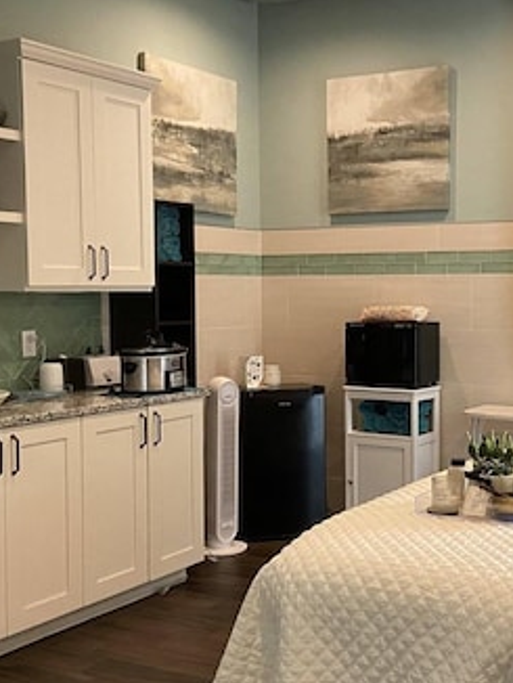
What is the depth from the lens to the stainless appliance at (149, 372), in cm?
430.9
